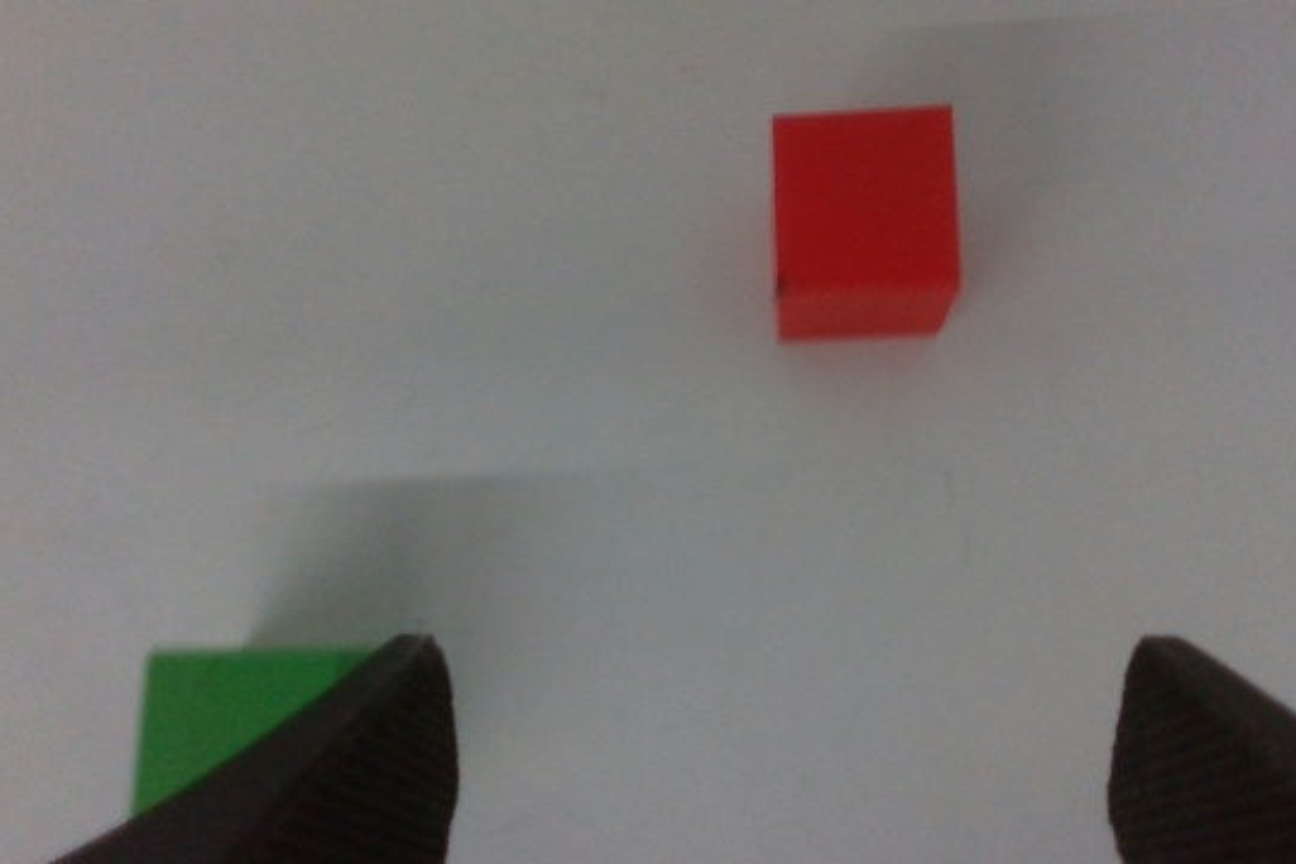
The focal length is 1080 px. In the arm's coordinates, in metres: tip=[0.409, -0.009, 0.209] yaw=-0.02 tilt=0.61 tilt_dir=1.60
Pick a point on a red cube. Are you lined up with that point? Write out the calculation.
Red cube: at (867, 222)
Where the gripper would land if lowered vertically: (769, 725)
Offset right in the image: about 0.027 m
Offset up in the image: about 0.130 m
Image right, in the arm's axes = (cos(yaw), sin(yaw)) = (cos(-0.02), sin(-0.02)) = (1.000, -0.020)
Image up, in the arm's axes = (-sin(yaw), cos(yaw)) = (0.020, 1.000)
Move = offset right * image right + offset up * image up = 0.027 * (1.000, -0.020) + 0.130 * (0.020, 1.000) = (0.030, 0.129) m
Target = tip + move = (0.409, -0.009) + (0.030, 0.129) = (0.439, 0.120) m
Length of the move = sqrt(0.030^2 + 0.129^2) = 0.132 m
Lined up (within 0.02 m)? 0.132 >= 0.02, so no
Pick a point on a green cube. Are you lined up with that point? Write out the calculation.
Green cube: at (229, 723)
Where the gripper would land if lowered vertically: (769, 725)
Offset right in the image: about -0.134 m
Offset up in the image: about 0.000 m
Image right, in the arm's axes = (cos(yaw), sin(yaw)) = (cos(-0.02), sin(-0.02)) = (1.000, -0.020)
Image up, in the arm's axes = (-sin(yaw), cos(yaw)) = (0.020, 1.000)
Move = offset right * image right + offset up * image up = -0.134 * (1.000, -0.020) + 0.000 * (0.020, 1.000) = (-0.134, 0.003) m
Target = tip + move = (0.409, -0.009) + (-0.134, 0.003) = (0.275, -0.006) m
Length of the move = sqrt((-0.134)^2 + 0.003^2) = 0.134 m
Lined up (within 0.02 m)? 0.134 >= 0.02, so no
